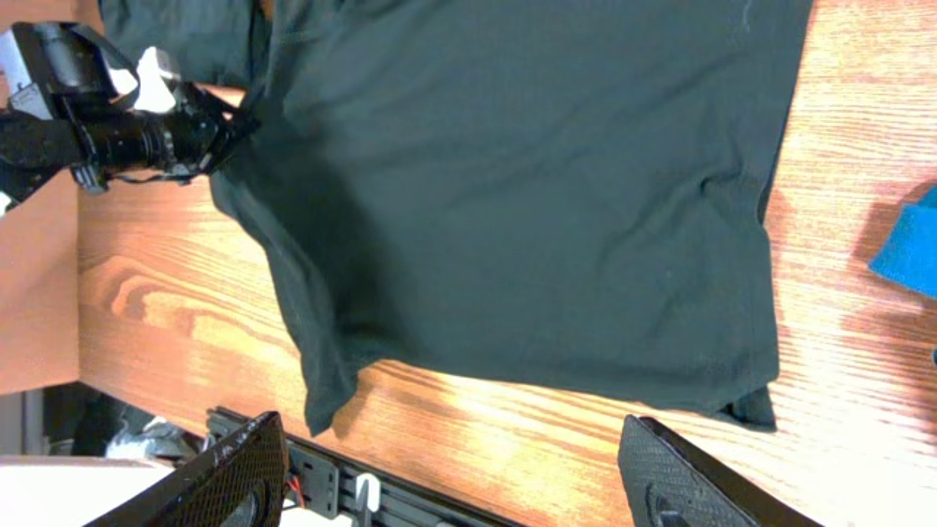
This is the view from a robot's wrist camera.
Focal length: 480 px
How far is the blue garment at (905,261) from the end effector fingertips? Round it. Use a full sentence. The Euclidean distance from the gripper fingertips to the blue garment at (905,261) is 34 cm.
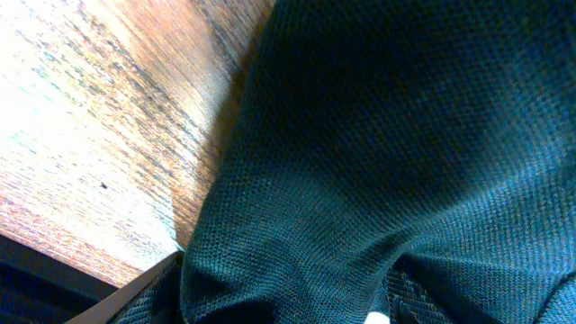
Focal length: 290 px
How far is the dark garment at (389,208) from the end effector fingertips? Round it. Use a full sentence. The Euclidean distance from the gripper fingertips to the dark garment at (389,208) is 5 cm.
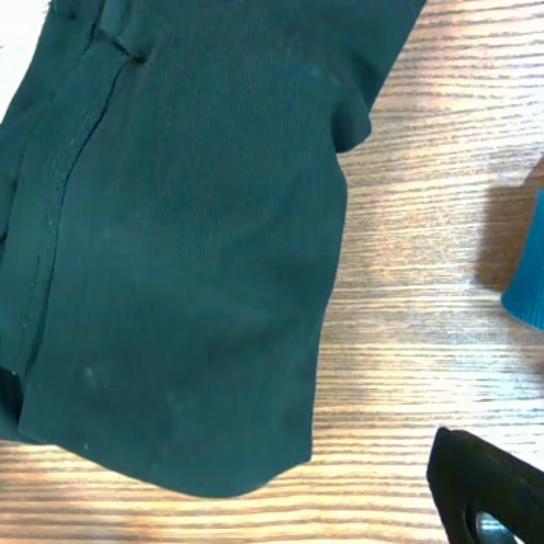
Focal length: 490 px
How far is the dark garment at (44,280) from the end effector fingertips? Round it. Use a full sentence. The Euclidean distance from the gripper fingertips to the dark garment at (44,280) is 12 cm.
